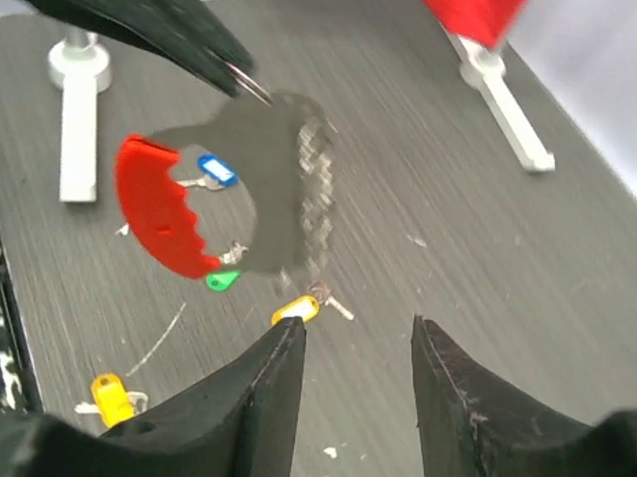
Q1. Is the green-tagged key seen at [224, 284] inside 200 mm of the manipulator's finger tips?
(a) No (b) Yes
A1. a

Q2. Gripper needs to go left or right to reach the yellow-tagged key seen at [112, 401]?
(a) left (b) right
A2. a

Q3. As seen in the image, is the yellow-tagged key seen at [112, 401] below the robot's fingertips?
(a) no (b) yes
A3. b

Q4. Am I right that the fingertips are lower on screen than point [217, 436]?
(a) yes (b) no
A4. b

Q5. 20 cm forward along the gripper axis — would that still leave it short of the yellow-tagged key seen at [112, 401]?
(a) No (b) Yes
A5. a

